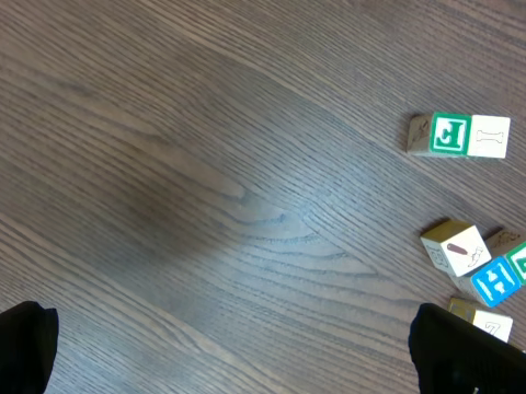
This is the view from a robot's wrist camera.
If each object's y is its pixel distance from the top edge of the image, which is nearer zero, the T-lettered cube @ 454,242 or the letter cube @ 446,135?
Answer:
the letter cube
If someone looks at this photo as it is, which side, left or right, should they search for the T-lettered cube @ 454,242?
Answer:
right
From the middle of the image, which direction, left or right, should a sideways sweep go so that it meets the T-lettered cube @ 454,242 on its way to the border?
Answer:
right
